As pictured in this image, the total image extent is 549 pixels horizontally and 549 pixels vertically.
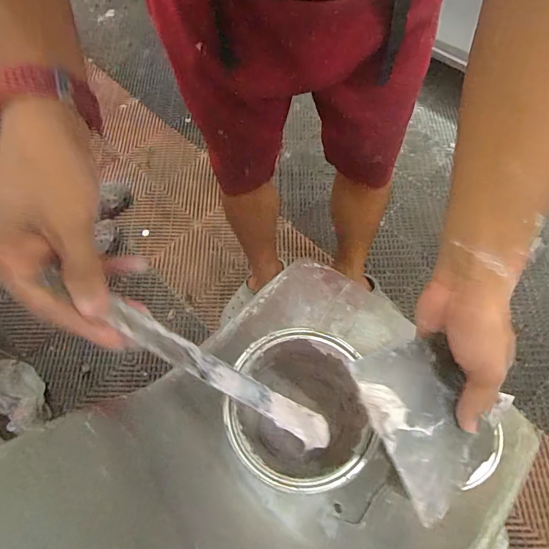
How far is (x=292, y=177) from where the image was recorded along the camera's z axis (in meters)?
1.30

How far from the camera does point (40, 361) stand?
1.01 metres

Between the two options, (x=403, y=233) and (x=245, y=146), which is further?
(x=403, y=233)

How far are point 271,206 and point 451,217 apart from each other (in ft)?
2.00

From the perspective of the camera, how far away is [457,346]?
333 mm

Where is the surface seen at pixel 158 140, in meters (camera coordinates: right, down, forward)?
(-0.404, -0.467, 1.358)

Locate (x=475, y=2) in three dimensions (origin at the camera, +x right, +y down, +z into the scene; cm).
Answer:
(37.7, -51.1, 73.5)

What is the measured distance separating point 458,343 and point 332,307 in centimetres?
32.0

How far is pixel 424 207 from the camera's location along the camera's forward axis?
1259 millimetres

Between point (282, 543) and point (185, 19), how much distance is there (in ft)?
2.27

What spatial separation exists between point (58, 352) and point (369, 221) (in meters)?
0.86

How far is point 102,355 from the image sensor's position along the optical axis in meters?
1.04

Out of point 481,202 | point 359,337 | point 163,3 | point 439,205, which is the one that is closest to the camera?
point 481,202

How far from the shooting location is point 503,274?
0.30m

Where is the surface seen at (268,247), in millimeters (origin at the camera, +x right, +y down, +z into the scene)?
(-14, -64, 938)

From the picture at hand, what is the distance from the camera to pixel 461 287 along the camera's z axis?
323mm

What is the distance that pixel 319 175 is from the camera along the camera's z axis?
132.1 cm

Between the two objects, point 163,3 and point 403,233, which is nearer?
point 163,3

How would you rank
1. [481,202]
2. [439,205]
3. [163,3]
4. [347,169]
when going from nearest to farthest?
[481,202] < [163,3] < [347,169] < [439,205]

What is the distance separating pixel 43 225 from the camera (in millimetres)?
237

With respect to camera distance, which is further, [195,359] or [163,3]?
[163,3]

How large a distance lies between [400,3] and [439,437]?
488mm

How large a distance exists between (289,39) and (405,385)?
1.457 feet
